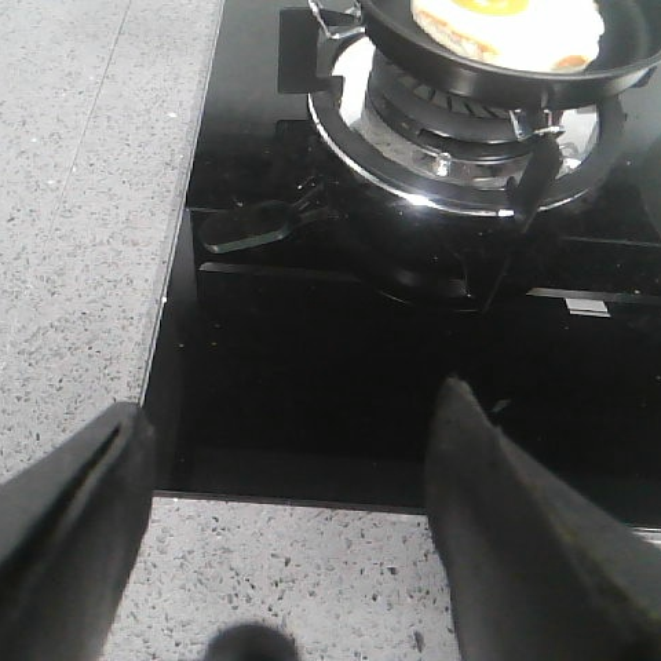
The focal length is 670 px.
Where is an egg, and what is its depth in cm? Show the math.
Position in the image: (528, 35)
Edges: (431, 36), (601, 36)
Span in pixels = 601 - 431 = 170 px
Physical span ~ 7.8 cm
Distance from the camera = focal length * physical span / span in pixels = 670 * 7.8 / 170 = 30.7 cm
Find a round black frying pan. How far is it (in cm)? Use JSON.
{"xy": [643, 28], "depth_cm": 33.2}
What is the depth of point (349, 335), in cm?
29.7
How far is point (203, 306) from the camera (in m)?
0.301
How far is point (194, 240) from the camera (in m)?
0.324
